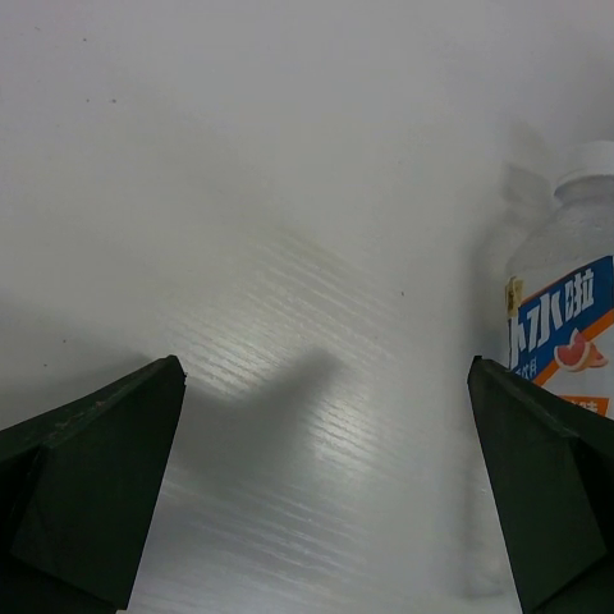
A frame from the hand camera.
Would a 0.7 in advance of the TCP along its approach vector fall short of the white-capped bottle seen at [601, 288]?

yes

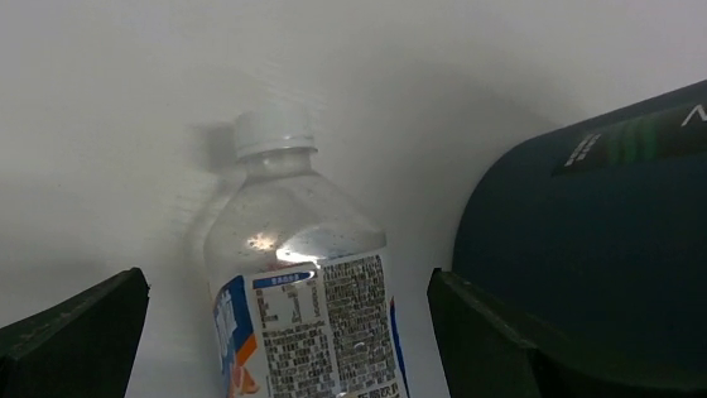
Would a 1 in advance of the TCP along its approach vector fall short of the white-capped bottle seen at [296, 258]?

no

